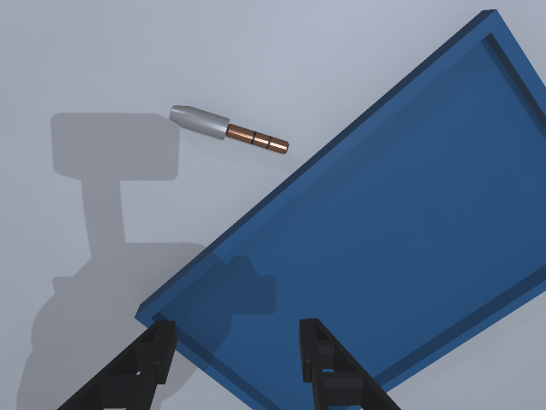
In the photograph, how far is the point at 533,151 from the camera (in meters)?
0.206

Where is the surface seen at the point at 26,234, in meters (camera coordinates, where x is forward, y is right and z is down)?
(0.221, -0.130, 0.015)

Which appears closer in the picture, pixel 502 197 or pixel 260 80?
pixel 260 80

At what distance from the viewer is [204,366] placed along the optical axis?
9.57 inches

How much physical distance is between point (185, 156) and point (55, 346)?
144 millimetres

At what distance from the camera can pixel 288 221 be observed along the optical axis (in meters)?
0.218

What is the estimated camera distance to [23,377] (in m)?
0.259

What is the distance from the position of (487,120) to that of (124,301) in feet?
0.696

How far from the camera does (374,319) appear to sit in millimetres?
243

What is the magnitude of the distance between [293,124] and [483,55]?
89 millimetres

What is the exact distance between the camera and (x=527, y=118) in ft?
0.654

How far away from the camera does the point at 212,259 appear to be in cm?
21.6

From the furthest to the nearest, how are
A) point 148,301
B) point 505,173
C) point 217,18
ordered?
point 148,301
point 505,173
point 217,18

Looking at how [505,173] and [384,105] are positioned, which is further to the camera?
[505,173]

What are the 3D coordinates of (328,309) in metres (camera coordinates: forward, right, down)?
(0.240, 0.031, 0.060)

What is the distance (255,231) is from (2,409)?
0.679ft

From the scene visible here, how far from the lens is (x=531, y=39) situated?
189 millimetres
